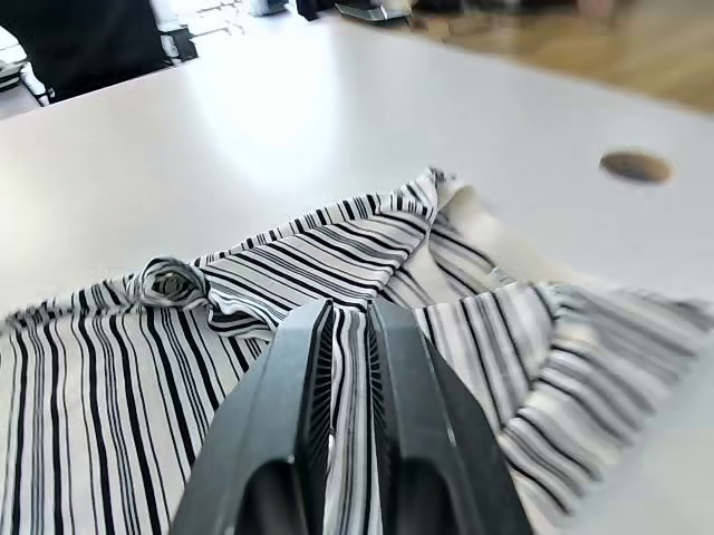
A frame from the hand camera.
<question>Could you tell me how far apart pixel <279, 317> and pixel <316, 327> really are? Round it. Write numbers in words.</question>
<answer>five inches</answer>
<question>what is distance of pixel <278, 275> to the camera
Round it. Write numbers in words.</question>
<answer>nine inches</answer>
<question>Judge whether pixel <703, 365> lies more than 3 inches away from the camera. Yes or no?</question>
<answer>yes</answer>
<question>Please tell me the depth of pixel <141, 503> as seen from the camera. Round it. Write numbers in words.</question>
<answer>six inches</answer>
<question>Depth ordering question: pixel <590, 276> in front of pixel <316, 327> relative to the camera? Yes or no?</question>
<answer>no</answer>
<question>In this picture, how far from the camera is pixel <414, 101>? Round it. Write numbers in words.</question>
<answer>sixteen inches</answer>
